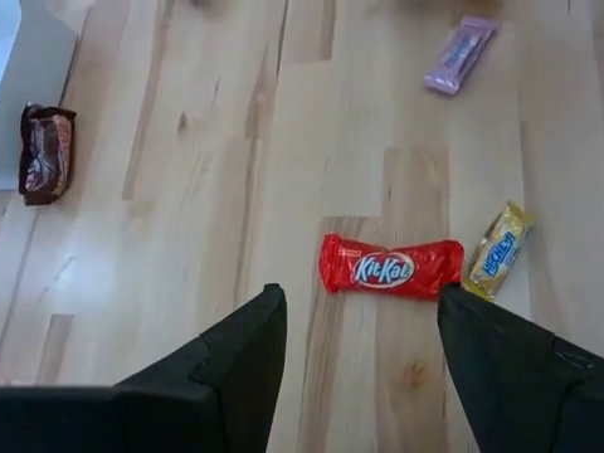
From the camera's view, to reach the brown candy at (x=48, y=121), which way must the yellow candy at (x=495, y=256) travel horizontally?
left
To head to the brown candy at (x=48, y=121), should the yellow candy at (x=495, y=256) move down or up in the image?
up
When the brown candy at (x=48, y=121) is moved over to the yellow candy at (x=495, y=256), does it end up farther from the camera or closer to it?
closer
